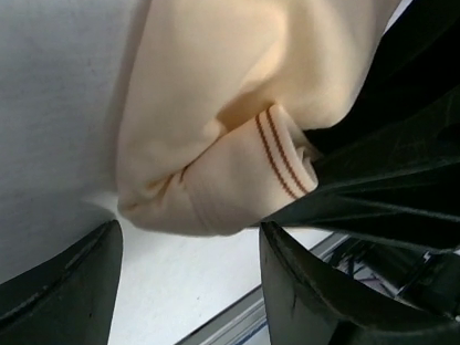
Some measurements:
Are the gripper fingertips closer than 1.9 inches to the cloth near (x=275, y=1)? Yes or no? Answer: no
